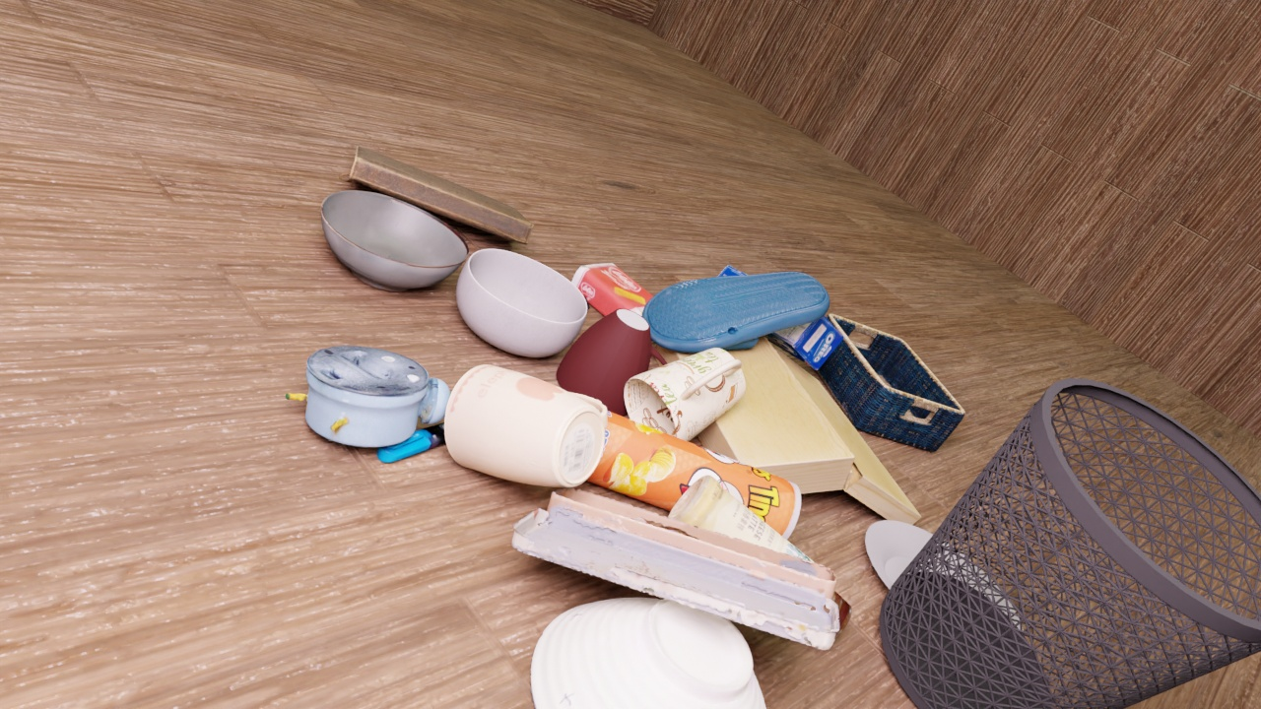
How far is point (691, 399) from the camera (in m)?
0.814
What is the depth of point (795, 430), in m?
0.946
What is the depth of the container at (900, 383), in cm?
121.7
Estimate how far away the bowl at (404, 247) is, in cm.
90.3
